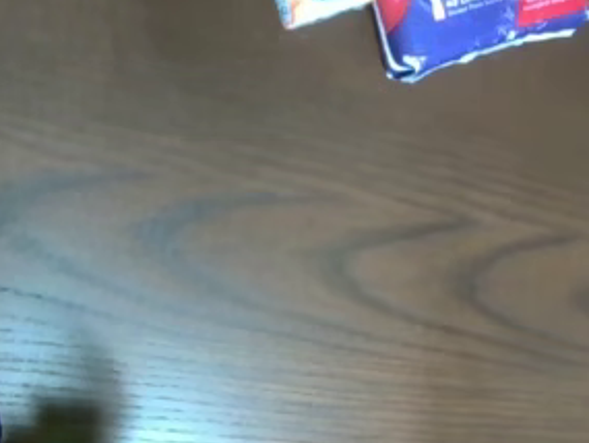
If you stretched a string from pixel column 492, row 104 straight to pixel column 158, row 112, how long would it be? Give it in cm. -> Straight line: 22.2 centimeters.
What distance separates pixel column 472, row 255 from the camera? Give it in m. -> Somewhere near 0.453 meters.
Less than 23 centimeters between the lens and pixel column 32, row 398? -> Nope.
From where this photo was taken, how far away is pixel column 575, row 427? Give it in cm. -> I'd estimate 48.4 centimeters.
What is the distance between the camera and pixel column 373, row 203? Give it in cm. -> It's 43.4 centimeters away.
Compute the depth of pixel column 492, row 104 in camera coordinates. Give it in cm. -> About 44.8 centimeters from the camera.
